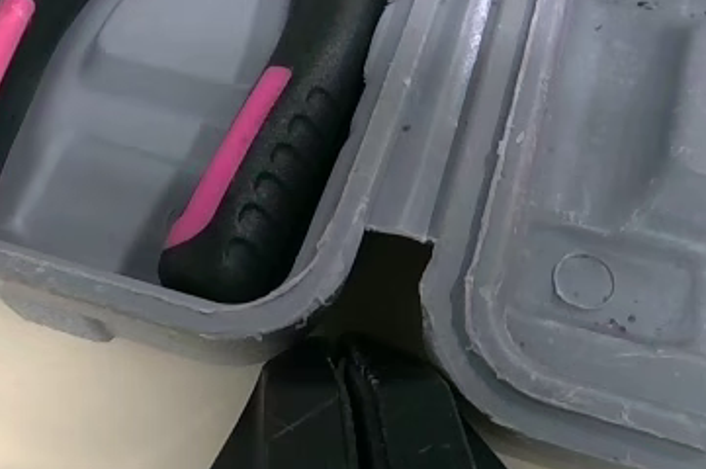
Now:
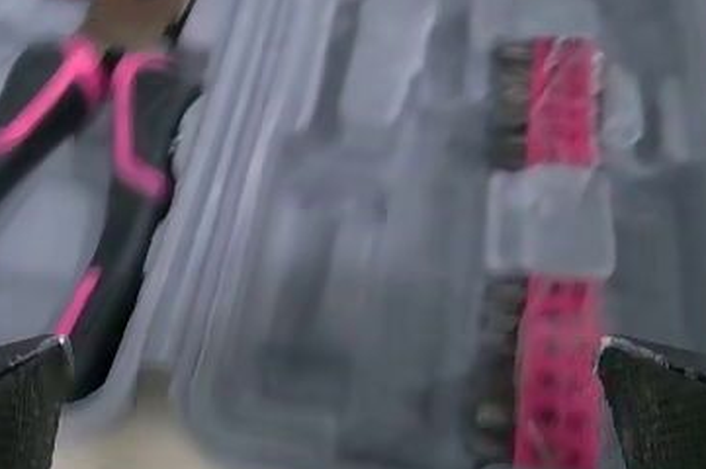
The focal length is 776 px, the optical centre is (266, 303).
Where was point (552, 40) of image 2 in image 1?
out of view
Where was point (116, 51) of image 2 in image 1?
out of view
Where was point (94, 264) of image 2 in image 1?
[278, 63]
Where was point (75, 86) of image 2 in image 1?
out of view
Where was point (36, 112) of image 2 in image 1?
out of view
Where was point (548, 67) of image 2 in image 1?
out of view
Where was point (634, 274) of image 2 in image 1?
out of view
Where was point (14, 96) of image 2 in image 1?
out of view
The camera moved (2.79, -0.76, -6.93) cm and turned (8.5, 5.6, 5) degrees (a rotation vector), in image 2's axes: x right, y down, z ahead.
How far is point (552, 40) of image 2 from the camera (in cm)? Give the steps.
Match in image 1: out of view, so can't triangulate
Depth by eye: about 21.0 cm
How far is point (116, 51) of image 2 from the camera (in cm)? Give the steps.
Match in image 1: out of view, so can't triangulate
Depth by eye: about 20.7 cm
